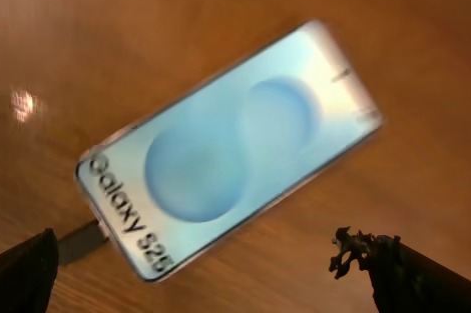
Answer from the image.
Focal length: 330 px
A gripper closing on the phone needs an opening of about 2.7 inches.
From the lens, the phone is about 6.4 inches away.
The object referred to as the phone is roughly 6.1 inches long.
